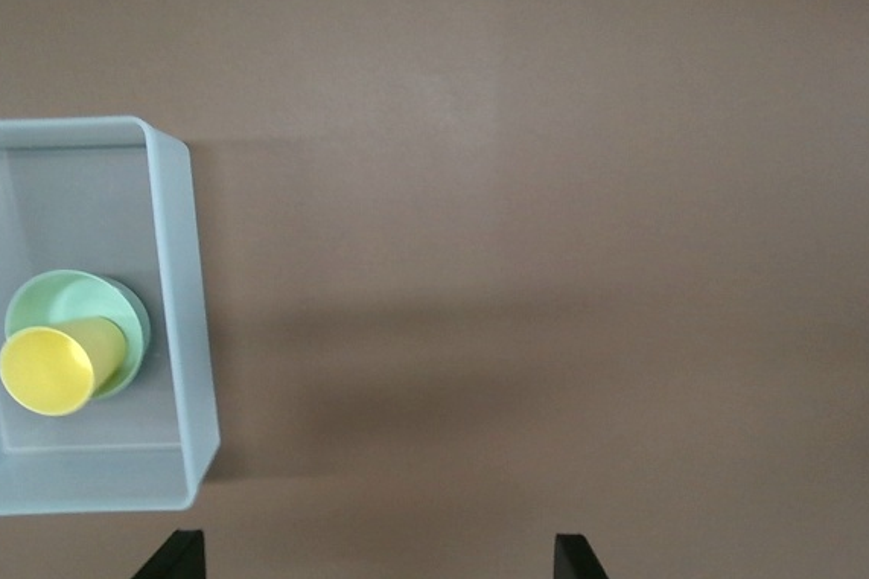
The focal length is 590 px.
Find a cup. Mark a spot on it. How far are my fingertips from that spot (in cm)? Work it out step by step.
Where the fingertips would meet: pixel (383, 542), depth ≈ 16.4 cm
Cup: pixel (55, 364), depth ≈ 46.5 cm
Ahead = object depth − fingertip depth = 46.5 − 16.4 = 30.1 cm
Right of the fingertips ≈ -27.9 cm
Down from the fingertips ≈ -2.6 cm
Total distance = √(ahead² + right² + down²) = √(30.1² + (-27.9)² + (-2.6)²) = 41.1 cm
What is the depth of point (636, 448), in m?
0.605
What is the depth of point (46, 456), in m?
0.590
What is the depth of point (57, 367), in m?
0.466
